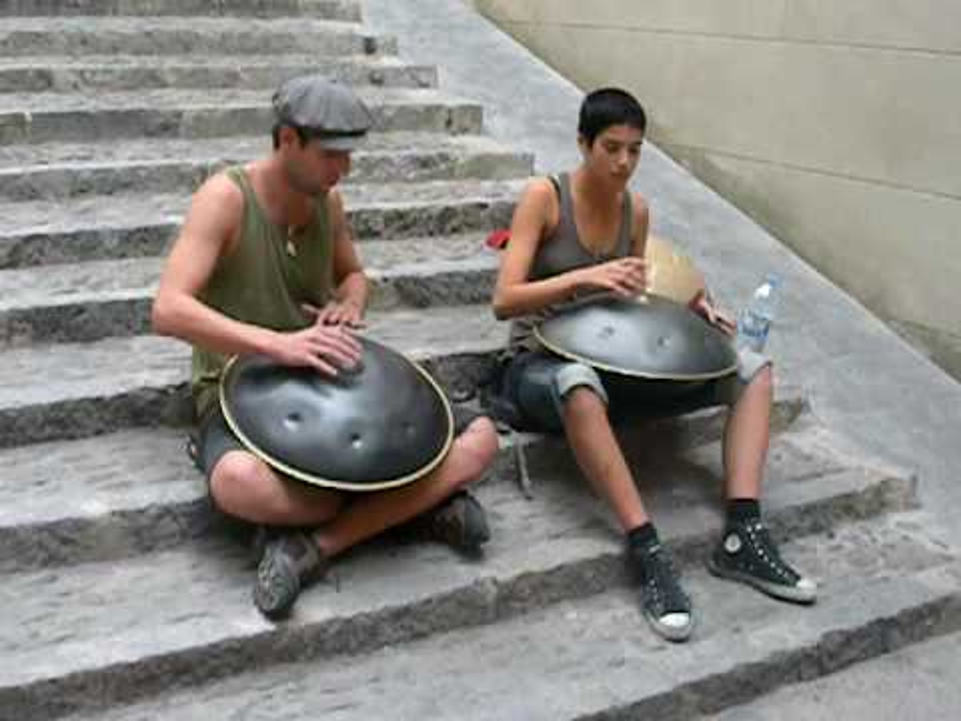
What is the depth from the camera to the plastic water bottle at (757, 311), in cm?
385.4
